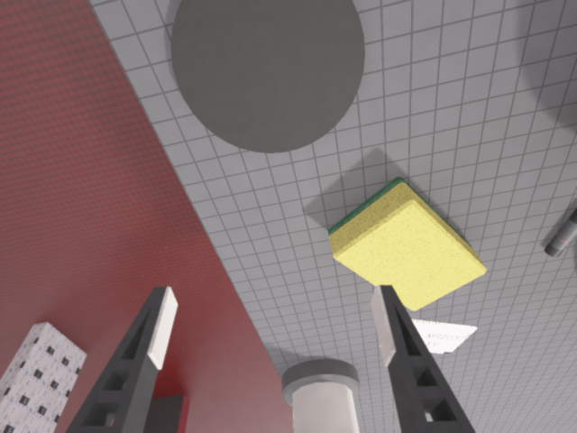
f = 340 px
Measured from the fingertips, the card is 29.9 cm away.
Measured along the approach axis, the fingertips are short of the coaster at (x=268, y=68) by 10.8 cm.
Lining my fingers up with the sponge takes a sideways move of 8.2 cm to the right.
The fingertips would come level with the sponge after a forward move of 7.9 cm.
